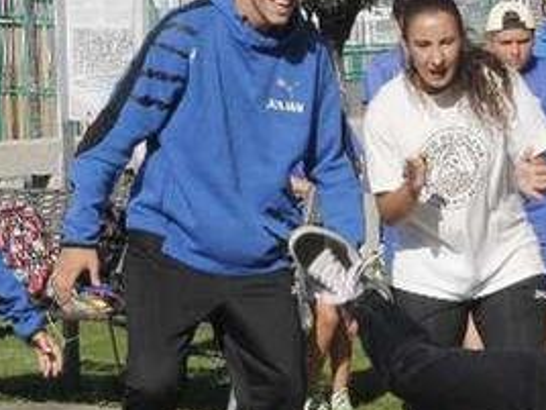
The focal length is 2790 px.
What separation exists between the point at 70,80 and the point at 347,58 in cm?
2329

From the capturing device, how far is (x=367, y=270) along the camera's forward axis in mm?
7537

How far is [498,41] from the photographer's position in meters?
10.8

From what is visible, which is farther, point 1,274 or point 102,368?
point 102,368

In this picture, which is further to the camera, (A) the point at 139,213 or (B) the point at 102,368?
(B) the point at 102,368

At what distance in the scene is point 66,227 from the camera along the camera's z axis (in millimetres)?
8494

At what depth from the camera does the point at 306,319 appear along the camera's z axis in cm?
1190

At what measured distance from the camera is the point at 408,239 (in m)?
9.04

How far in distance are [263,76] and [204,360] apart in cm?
585

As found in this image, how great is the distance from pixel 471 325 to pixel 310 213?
2839 millimetres

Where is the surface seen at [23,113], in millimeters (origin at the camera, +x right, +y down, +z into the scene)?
(-3123, -1148, 35178)

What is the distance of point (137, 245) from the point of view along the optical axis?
8.66 m

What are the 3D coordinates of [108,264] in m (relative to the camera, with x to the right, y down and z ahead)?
(-0.77, 0.28, 13.22)

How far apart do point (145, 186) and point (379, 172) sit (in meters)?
0.79

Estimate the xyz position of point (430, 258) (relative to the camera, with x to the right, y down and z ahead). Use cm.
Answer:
(51, 17, 896)

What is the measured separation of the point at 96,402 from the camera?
43.3 ft

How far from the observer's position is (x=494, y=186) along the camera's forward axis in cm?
896

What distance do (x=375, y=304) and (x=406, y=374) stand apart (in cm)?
45

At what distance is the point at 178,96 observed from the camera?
856 cm

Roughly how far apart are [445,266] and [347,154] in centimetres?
48
